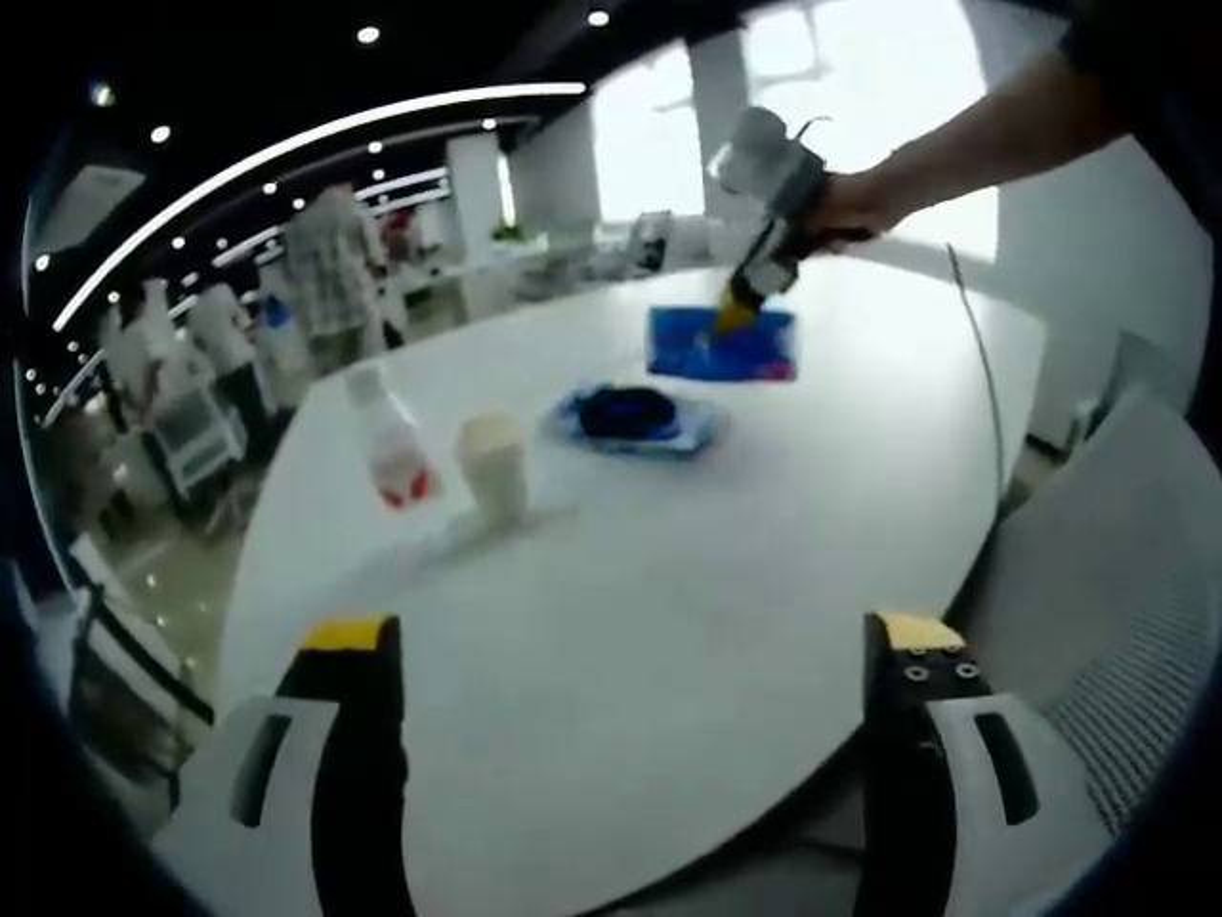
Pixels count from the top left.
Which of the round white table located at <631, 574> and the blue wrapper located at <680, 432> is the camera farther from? The blue wrapper is the more distant one.
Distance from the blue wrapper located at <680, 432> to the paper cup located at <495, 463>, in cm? Around 20.8 centimetres.
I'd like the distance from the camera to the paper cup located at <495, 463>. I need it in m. Roughly 0.317 metres from the viewpoint.
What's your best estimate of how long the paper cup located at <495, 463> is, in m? Around 0.105 metres long.
